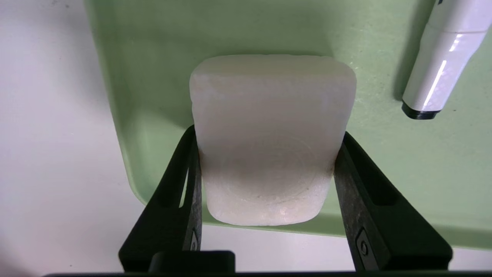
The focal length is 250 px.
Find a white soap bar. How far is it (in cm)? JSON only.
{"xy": [272, 100], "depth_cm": 9.5}
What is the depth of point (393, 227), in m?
0.07
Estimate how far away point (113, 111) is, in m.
0.11
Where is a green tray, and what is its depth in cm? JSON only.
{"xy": [158, 35], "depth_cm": 10.0}
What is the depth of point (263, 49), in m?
0.10
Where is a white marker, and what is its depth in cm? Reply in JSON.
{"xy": [460, 19], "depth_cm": 8.0}
